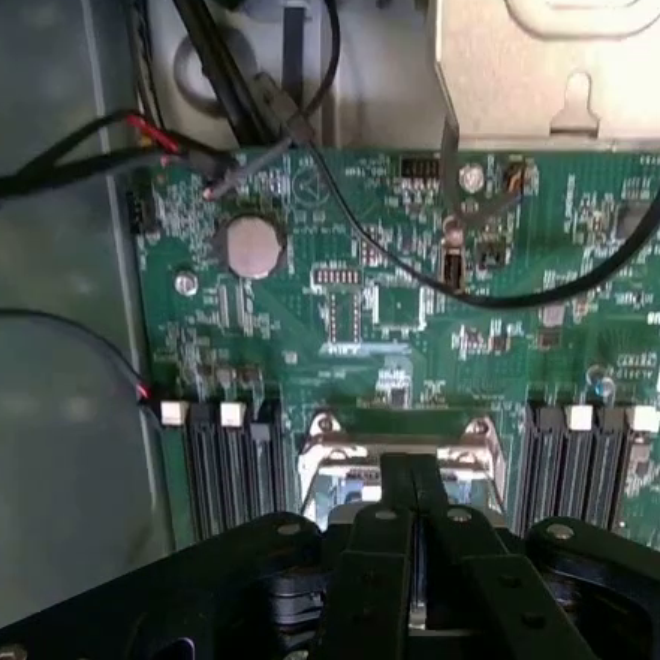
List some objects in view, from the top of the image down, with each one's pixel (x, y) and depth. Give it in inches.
- black memory slot: [551, 421]; 7.5 in
- black memory slot: [202, 425]; 8.0 in
- black memory slot: [527, 431]; 8.2 in
- black memory slot: [611, 433]; 7.6 in
- black memory slot: [267, 436]; 7.7 in
- black memory slot: [232, 442]; 8.6 in
- black memory slot: [578, 445]; 8.2 in

